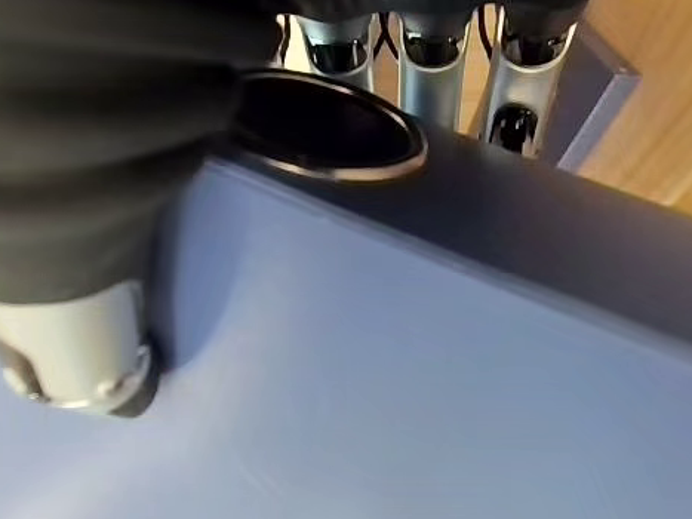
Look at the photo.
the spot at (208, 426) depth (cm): 8.9
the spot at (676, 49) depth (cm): 42.3
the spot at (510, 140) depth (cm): 12.6
